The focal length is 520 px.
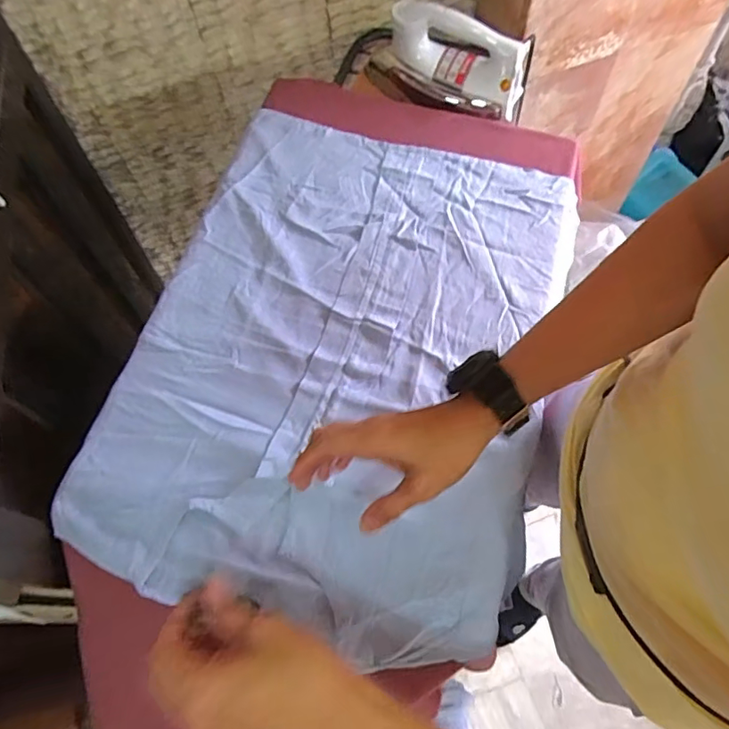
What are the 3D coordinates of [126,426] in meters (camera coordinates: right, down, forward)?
(-0.260, 0.068, 0.564)

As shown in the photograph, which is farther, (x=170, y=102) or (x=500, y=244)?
(x=170, y=102)

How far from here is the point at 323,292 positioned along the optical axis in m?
0.64

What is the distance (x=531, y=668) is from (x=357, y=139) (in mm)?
1179

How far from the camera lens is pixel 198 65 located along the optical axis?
84.1cm

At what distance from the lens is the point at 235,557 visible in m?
0.51

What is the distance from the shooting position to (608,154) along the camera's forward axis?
1.12 metres

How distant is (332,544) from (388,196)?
0.45 metres

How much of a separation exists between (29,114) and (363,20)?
0.53m

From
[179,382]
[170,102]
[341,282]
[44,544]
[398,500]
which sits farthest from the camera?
[170,102]

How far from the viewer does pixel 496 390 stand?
1.256ft

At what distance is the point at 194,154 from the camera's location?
0.96m

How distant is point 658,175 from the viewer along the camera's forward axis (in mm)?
1284

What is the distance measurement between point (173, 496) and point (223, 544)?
7.2 cm

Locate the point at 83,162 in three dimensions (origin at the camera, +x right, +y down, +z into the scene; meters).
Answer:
(-0.475, -0.340, 0.885)

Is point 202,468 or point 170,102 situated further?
point 170,102

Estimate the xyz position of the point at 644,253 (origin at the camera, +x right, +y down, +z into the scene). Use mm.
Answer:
(199, -78, 367)

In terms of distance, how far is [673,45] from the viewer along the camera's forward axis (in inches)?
36.75

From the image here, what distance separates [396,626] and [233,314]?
38.7 cm

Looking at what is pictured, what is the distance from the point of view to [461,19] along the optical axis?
729 millimetres

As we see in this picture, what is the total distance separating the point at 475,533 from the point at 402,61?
702 mm

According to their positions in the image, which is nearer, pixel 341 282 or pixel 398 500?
pixel 398 500

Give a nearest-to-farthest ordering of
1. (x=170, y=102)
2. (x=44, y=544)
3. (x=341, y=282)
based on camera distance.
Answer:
(x=44, y=544) → (x=341, y=282) → (x=170, y=102)
